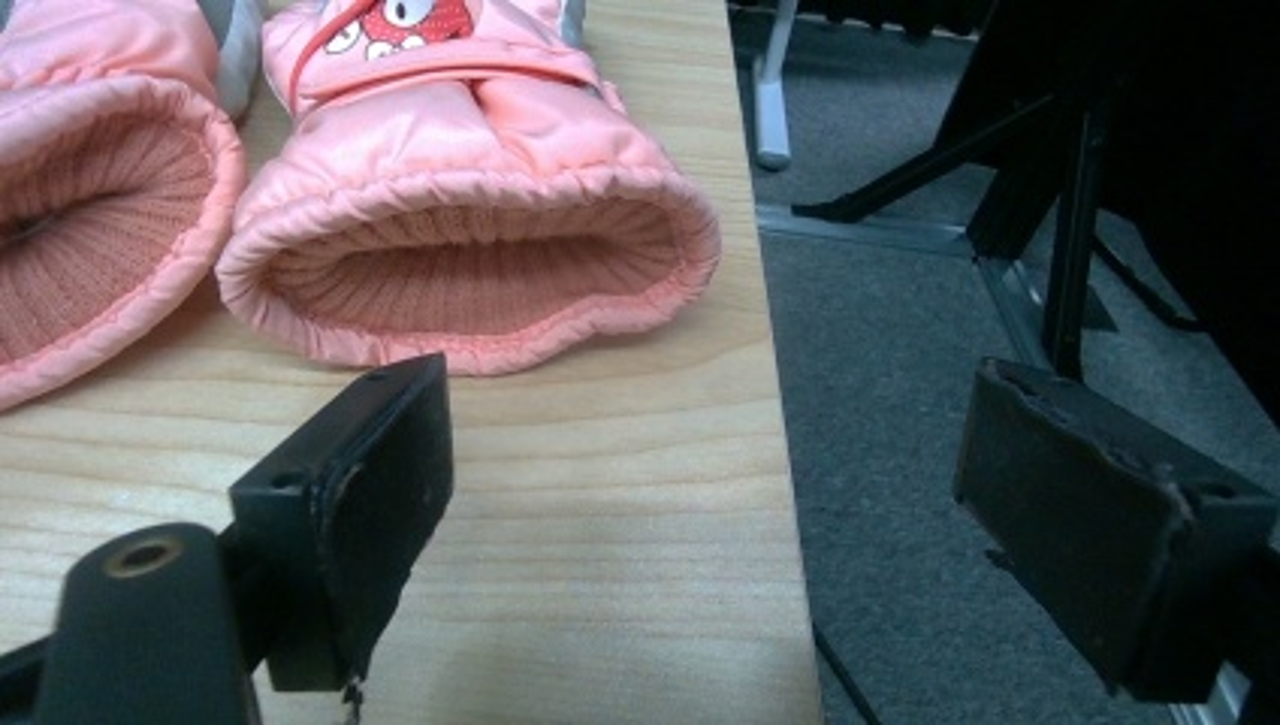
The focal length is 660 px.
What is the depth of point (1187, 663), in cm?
6.4
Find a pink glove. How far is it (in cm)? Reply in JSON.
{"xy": [472, 222], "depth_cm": 12.5}
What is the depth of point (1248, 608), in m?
0.061
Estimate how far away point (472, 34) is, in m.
0.167
